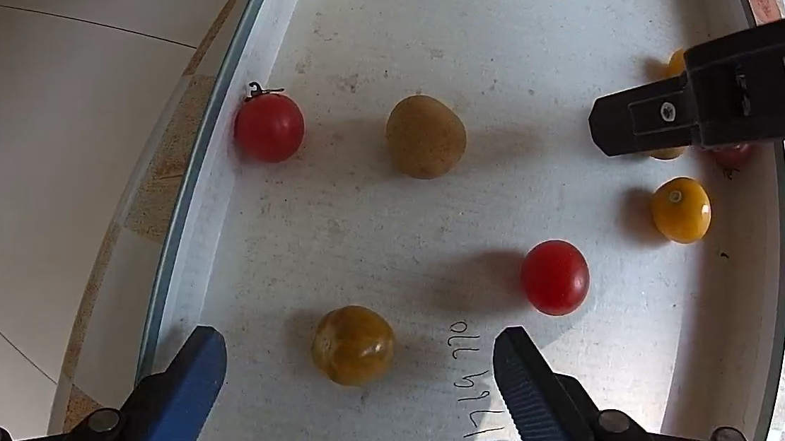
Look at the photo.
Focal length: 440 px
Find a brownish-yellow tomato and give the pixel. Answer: 353,346
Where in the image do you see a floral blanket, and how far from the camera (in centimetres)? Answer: Not in view.
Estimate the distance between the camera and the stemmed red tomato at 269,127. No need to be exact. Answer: 13 cm.
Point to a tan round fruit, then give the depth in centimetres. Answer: 424,136, 12 cm
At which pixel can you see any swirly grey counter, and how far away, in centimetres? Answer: No swirly grey counter in view.
